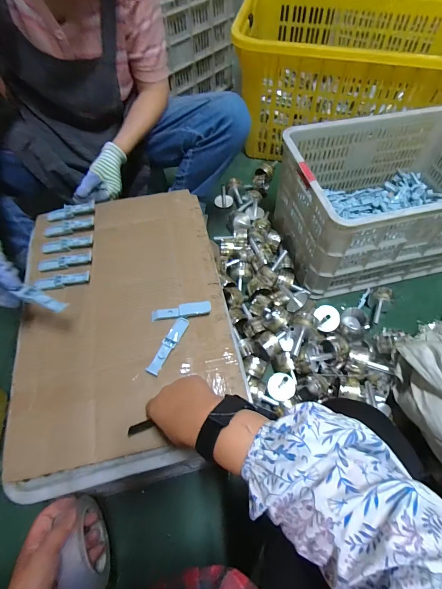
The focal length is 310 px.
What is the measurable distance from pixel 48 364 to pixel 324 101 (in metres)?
1.062

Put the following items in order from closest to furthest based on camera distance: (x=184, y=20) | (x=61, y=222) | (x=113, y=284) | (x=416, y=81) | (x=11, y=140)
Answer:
(x=113, y=284) → (x=61, y=222) → (x=11, y=140) → (x=416, y=81) → (x=184, y=20)

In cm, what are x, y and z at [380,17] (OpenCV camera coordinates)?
(63.4, -109.3, 118.0)

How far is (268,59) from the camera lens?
2.947 ft

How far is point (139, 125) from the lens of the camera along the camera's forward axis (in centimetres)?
73.0

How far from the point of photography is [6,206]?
0.690 metres

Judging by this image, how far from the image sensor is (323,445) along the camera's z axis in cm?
25.5

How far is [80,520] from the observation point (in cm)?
42.0

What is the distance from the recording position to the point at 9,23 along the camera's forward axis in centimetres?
55.6

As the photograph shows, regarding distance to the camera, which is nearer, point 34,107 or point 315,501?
point 315,501

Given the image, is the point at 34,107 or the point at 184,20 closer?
the point at 34,107

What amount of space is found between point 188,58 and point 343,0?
64.6 centimetres

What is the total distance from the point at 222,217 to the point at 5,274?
71.6 centimetres

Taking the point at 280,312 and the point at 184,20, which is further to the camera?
the point at 184,20

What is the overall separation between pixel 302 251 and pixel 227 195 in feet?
1.136

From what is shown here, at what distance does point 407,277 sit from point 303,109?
641 mm

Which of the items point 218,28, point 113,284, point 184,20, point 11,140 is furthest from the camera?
point 218,28

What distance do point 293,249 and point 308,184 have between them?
0.244m

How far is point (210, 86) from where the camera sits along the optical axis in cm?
135.6

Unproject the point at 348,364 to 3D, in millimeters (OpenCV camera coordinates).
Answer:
(285, 157, 669)

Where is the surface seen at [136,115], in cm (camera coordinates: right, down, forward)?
(-19.7, -42.0, 72.9)

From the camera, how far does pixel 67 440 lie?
43.6cm

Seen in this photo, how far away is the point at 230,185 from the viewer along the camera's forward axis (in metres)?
1.065
